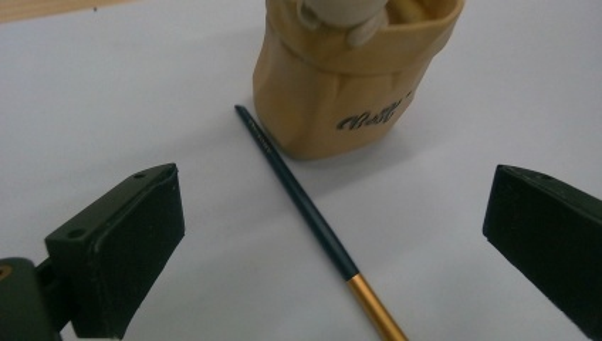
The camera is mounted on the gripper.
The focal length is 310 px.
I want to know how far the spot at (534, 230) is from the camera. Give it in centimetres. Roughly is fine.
8 cm
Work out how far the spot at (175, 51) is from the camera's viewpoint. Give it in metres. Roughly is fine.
0.19 m
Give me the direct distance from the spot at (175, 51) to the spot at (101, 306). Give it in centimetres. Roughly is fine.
17 cm
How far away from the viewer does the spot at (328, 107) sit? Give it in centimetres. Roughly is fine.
13 cm
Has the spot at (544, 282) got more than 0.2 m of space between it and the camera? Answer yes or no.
no
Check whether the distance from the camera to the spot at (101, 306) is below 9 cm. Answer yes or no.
yes
